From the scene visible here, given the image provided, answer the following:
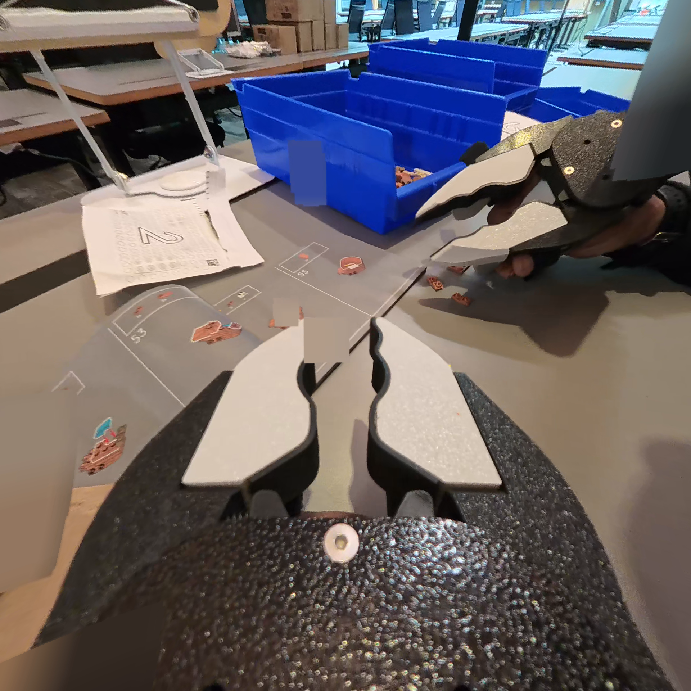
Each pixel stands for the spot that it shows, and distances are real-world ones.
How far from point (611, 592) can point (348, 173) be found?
13.83 inches

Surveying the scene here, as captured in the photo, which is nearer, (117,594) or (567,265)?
(117,594)

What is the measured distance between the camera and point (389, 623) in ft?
0.13

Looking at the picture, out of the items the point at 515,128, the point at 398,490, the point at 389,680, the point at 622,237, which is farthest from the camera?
the point at 515,128

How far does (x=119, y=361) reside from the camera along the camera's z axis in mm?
183

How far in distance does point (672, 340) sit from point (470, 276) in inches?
6.43

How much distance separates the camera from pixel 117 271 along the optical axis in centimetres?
25.1

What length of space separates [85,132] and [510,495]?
0.52m

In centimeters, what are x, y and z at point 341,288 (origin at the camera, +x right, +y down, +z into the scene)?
(-0.4, -5.3, 27.1)

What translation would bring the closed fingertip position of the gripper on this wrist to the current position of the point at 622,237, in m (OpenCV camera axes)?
(0.226, -0.077, 0.092)

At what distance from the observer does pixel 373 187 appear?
0.978 feet

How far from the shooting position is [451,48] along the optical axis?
0.64 m

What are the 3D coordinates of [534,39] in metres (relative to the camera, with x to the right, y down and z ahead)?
(3.047, -4.938, 4.671)

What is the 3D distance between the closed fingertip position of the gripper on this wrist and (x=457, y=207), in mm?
172

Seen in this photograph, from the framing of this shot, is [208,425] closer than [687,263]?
Yes

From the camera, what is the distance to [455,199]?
23.4 cm

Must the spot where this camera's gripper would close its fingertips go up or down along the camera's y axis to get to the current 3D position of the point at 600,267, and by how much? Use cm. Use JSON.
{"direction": "up", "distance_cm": 7.0}

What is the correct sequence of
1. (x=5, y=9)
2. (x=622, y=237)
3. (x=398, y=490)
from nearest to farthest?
(x=398, y=490), (x=622, y=237), (x=5, y=9)

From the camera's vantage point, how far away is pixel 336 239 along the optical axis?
0.33 m

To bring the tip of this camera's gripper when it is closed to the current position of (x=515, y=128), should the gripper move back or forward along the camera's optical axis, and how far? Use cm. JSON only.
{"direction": "forward", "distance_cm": 29.7}

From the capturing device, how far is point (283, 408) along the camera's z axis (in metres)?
0.08

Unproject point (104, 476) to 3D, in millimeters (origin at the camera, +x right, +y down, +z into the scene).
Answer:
(-133, 72, 160)

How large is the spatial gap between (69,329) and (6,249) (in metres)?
0.18

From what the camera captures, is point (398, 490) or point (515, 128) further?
point (515, 128)

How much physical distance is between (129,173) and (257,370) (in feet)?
6.88

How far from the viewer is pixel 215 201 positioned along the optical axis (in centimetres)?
35.0

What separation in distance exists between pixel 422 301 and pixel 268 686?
255mm
